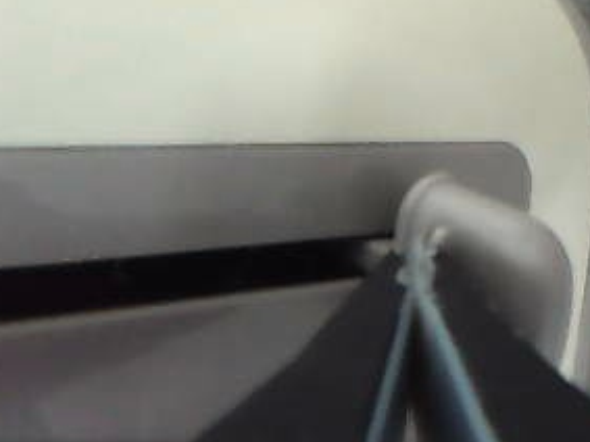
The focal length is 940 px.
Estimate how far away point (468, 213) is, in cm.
13.7
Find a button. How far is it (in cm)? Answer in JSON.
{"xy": [482, 242], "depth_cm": 13.3}
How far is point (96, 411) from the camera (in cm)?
11.4
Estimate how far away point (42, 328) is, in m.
0.109
